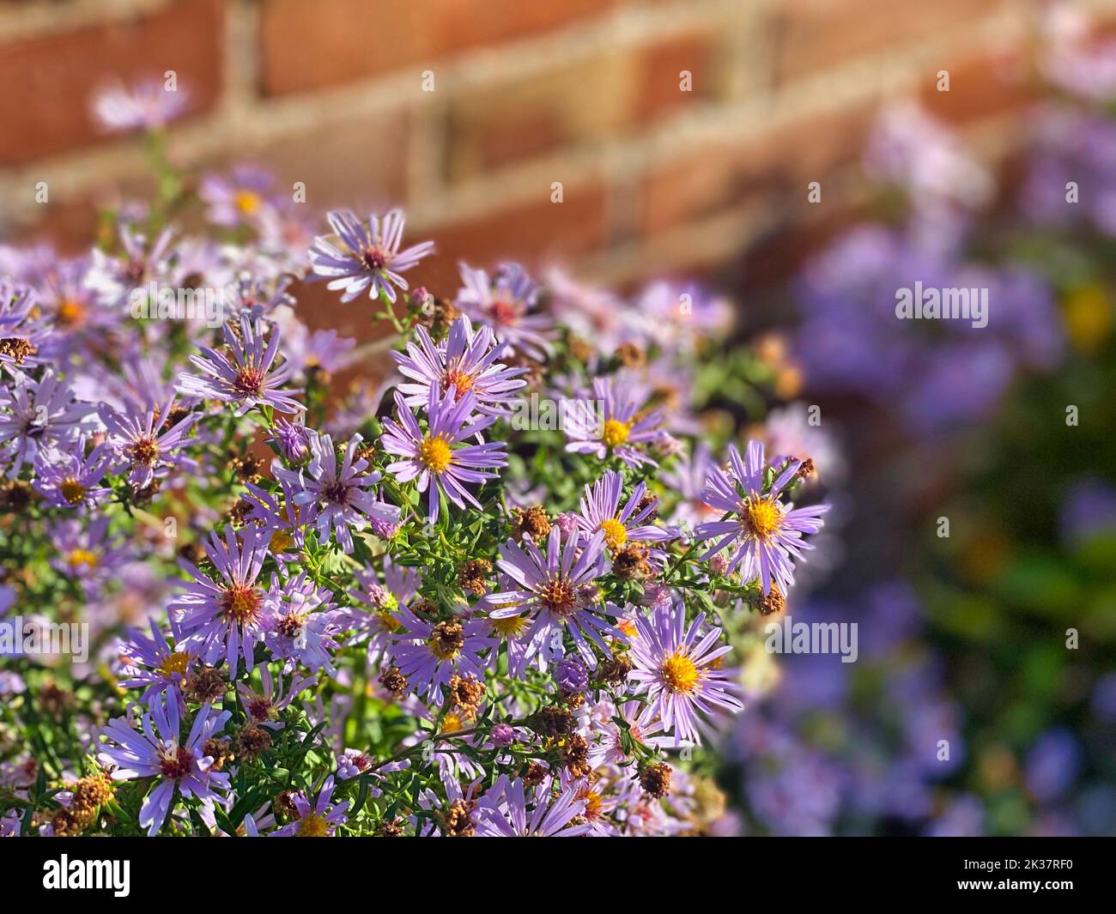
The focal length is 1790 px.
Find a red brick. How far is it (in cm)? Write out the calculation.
Position in the image: (575, 103)
Endpoints: (445, 145), (713, 60)
Size in pixels = sqrt((713 - 445)**2 + (145 - 60)**2) = 281 px
True size ~ 20.0 cm
Distance = focal length * true size / size in pixels = 1790 * 20.0 / 281 = 127.4 cm
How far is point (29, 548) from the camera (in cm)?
80.4
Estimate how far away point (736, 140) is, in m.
1.360
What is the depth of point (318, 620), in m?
0.712
